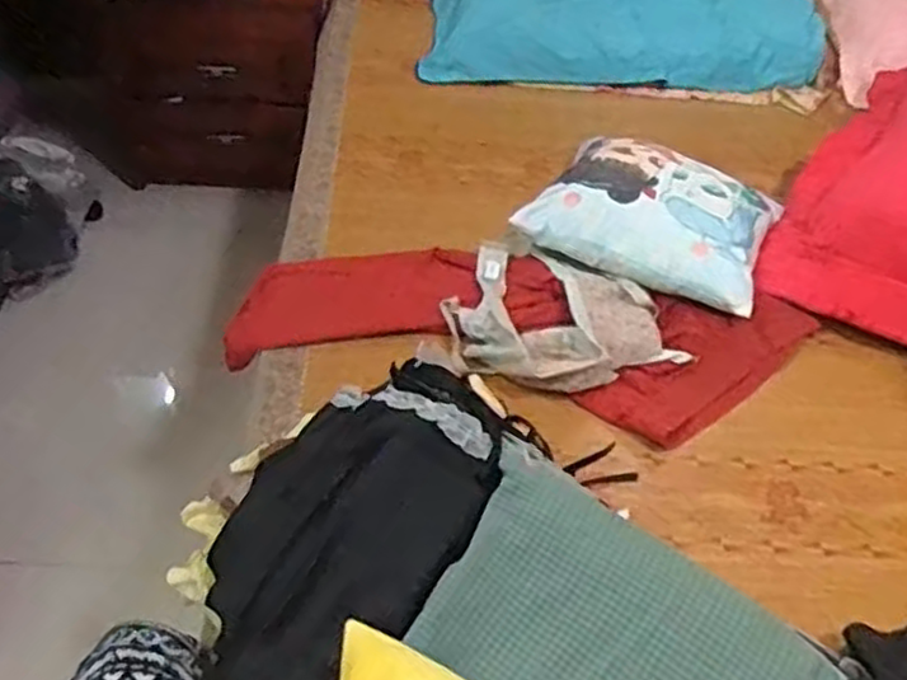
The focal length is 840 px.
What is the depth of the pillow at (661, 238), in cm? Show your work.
Edge pixels: (514, 213), (755, 300)
Actual span ≈ 32.9 cm
Span in pixels = √((755 - 514)² + (300 - 213)²) = 256 px
Depth = focal length · actual span / span in pixels = 840 · 32.9 / 256 = 108.0 cm
